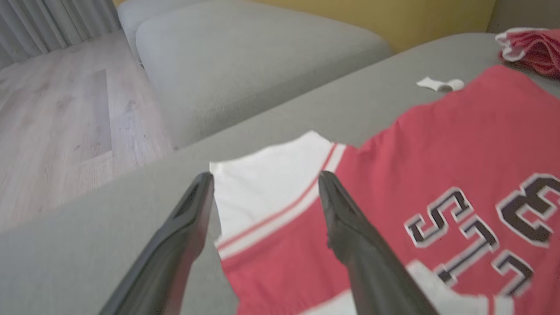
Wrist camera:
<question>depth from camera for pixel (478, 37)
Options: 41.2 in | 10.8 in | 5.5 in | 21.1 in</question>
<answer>21.1 in</answer>
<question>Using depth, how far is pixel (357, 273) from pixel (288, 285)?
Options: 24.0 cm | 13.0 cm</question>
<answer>13.0 cm</answer>
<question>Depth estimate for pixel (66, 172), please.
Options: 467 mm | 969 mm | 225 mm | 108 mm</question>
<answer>969 mm</answer>
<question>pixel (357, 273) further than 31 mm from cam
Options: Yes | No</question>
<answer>Yes</answer>
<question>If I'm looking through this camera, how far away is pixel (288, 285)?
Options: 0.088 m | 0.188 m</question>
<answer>0.188 m</answer>
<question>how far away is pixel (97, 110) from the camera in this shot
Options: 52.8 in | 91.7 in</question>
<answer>52.8 in</answer>
